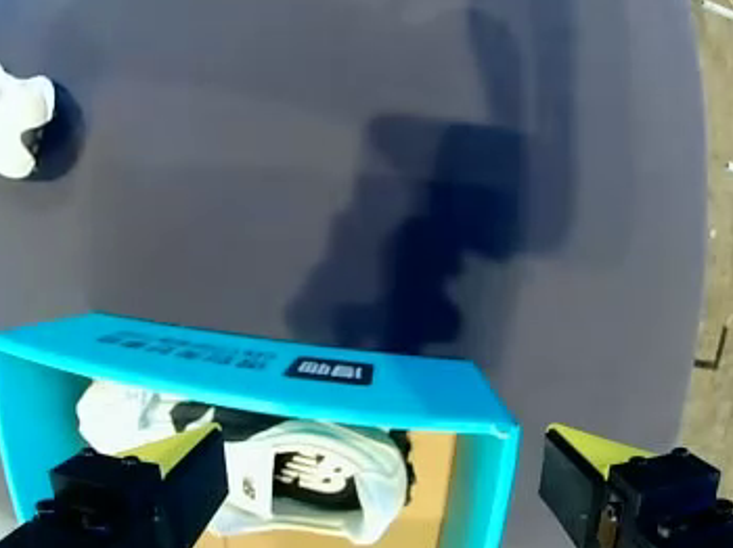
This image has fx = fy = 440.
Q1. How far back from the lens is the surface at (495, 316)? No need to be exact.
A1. 14 in

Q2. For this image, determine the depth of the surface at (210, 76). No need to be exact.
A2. 14 in

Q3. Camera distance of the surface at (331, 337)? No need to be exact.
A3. 14 in

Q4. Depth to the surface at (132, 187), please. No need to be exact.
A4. 15 in

